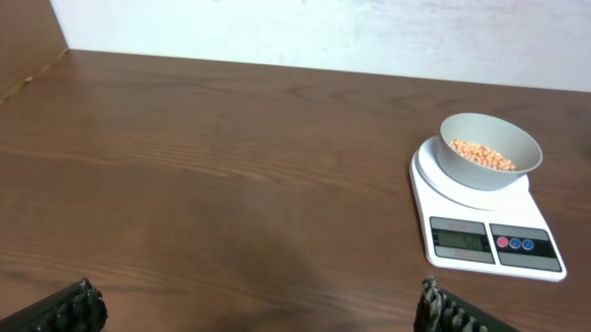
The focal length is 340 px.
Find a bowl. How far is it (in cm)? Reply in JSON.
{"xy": [479, 128], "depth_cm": 47.1}
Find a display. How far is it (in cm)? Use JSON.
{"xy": [454, 239], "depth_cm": 40.0}
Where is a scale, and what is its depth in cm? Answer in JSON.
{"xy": [484, 227], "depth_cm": 40.9}
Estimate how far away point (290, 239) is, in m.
0.418
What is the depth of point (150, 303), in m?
0.359
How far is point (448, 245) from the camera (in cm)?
39.5
